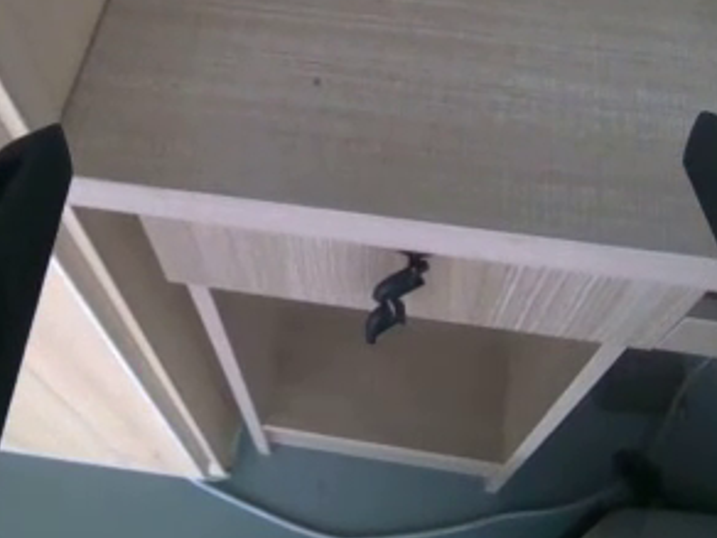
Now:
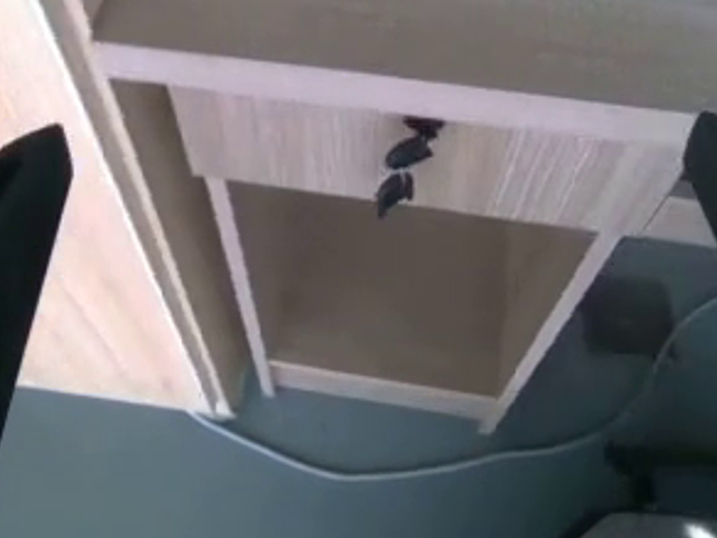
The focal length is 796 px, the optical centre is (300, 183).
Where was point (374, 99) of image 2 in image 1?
[360, 234]
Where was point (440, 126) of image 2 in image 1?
[432, 257]
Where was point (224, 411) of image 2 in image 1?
[217, 472]
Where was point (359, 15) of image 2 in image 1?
[340, 139]
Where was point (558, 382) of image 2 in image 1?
[565, 437]
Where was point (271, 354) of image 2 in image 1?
[265, 421]
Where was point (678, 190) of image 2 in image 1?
[695, 310]
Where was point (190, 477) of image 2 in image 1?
out of view
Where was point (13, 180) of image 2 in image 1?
on the gripper
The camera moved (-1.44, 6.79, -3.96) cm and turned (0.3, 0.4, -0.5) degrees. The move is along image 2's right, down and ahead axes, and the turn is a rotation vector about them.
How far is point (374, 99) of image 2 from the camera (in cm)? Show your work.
In image 1: (360, 234)
Lens distortion: small
Corrected for the turn = (360, 234) rotated by (-0.3, -0.4, 0.5) degrees = (354, 239)
Disparity in y = 239 - 99 = 140 px
Pixels from centre = 239 - 183 = 56 px
Depth = (focal length × move down - pixels from centre × move ahead) / disparity = (796 × 6.79 - 56 × (-3.96)) / 140 = (5404.84 - (-221.76)) / 140 = 5626.6 / 140 = 40.2 cm
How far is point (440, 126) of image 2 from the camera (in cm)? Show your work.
In image 1: (432, 257)
Lens distortion: small
Corrected for the turn = (432, 257) rotated by (-0.3, -0.4, 0.5) degrees = (426, 262)
Disparity in y = 262 - 126 = 136 px
Pixels from centre = 262 - 183 = 79 px
Depth = (focal length × move down - pixels from centre × move ahead) / disparity = (796 × 6.79 - 79 × (-3.96)) / 136 = (5404.84 - (-312.84)) / 136 = 5717.68 / 136 = 42.0 cm
